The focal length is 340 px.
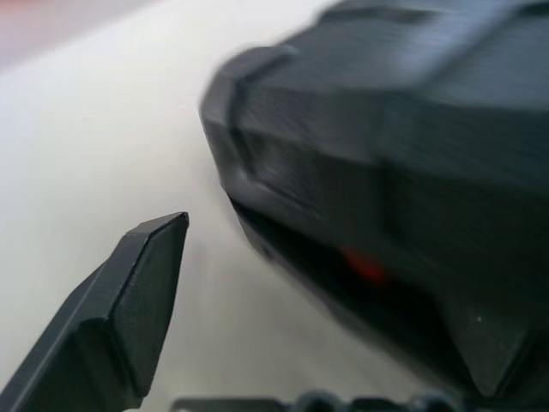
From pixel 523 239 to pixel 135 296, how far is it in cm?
6.7

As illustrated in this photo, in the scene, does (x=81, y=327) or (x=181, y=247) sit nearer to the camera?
(x=81, y=327)

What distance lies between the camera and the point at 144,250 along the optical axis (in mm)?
73

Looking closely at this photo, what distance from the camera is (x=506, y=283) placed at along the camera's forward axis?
2.00 inches

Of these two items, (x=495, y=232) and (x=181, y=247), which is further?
(x=181, y=247)

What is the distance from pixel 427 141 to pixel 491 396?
5.3 cm

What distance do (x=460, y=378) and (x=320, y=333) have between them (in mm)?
33

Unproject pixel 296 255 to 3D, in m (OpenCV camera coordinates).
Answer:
(0.006, 0.012, 0.086)

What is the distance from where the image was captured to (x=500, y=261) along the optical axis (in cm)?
4.9

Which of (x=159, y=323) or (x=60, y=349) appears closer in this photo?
(x=60, y=349)

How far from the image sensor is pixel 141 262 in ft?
0.23

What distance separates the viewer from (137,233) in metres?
0.08

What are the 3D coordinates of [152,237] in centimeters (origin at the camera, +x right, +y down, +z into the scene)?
(-2.7, 0.6, 7.7)

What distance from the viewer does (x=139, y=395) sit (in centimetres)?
7.0

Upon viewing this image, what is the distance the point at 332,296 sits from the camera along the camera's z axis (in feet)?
0.28

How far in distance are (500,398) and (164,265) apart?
76 mm

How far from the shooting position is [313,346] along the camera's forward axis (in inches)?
3.54

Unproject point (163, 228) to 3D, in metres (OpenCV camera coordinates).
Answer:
(-0.027, 0.005, 0.083)

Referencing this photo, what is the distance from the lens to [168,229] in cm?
8.5
